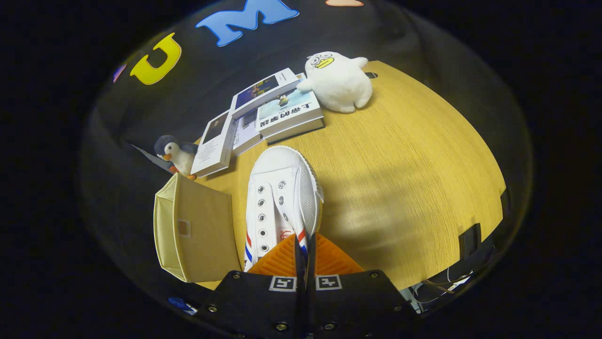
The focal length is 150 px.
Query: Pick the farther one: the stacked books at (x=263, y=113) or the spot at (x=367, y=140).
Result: The stacked books at (x=263, y=113) is further away.
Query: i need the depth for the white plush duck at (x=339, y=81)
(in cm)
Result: Somewhere near 26.9 centimeters.
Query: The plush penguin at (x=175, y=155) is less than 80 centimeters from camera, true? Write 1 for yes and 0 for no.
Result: 1
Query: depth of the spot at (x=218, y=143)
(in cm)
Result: 40.9 centimeters, roughly.
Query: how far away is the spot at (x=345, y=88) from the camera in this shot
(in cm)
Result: About 27.8 centimeters.
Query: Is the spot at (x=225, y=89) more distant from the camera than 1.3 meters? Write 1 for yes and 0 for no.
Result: 0
